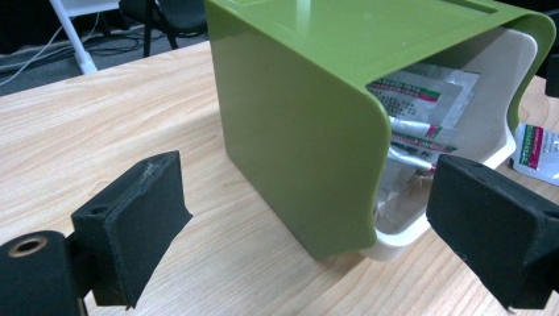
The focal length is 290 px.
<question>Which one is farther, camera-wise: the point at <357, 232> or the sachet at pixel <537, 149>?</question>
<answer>My answer is the sachet at pixel <537, 149>.</answer>
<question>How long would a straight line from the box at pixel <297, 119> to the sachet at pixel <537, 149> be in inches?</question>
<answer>About 10.6 inches apart.</answer>
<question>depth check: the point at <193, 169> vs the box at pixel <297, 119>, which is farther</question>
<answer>Farther: the point at <193, 169></answer>
